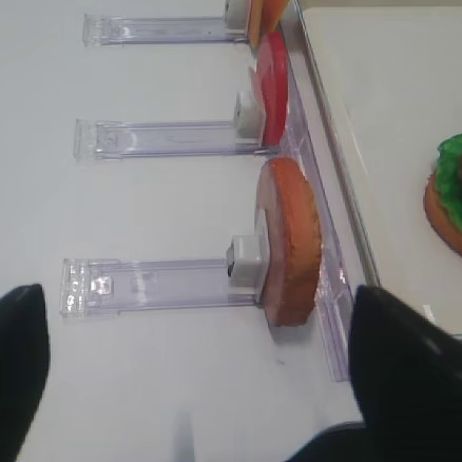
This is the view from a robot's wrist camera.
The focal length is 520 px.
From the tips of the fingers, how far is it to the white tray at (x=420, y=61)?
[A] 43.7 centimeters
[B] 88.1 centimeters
A

